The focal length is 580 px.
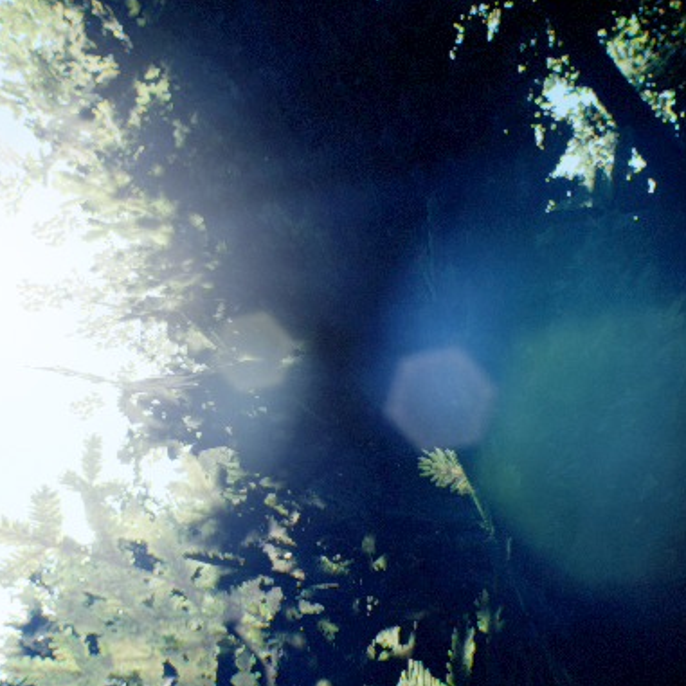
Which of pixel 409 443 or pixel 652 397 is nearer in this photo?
pixel 652 397

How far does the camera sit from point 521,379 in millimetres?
7392

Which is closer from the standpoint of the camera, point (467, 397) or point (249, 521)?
point (467, 397)

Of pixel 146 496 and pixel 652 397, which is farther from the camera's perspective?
pixel 146 496

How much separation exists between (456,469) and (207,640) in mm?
3437

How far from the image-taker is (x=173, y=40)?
728 centimetres

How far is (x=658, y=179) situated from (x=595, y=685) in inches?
185

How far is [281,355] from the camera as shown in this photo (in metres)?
7.14

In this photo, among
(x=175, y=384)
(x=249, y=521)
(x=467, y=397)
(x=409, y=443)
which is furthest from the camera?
(x=175, y=384)

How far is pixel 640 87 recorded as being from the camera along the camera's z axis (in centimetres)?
2474

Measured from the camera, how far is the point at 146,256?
623cm

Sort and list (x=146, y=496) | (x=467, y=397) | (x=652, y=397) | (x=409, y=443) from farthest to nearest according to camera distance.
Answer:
(x=146, y=496) → (x=409, y=443) → (x=467, y=397) → (x=652, y=397)

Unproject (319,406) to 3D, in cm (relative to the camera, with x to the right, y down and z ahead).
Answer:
(-30, 80, 718)

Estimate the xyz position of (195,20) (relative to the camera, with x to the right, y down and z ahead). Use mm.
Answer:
(-1800, -3883, 7157)

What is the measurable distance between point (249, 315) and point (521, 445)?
142 inches

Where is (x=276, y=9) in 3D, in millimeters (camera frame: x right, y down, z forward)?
(-795, -3893, 6970)

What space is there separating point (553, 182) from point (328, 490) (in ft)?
13.3

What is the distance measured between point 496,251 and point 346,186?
1.96m

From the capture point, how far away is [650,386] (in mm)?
4270

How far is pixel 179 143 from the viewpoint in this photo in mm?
7459

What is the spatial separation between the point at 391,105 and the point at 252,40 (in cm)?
262

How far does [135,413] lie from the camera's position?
8.06 m

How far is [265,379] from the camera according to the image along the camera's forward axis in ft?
22.9
